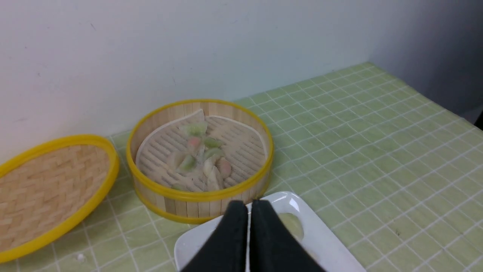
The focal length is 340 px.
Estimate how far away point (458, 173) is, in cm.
67.9
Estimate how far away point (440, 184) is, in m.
0.653
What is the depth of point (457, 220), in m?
0.591
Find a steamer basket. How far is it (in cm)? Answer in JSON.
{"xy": [193, 207], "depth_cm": 52.5}
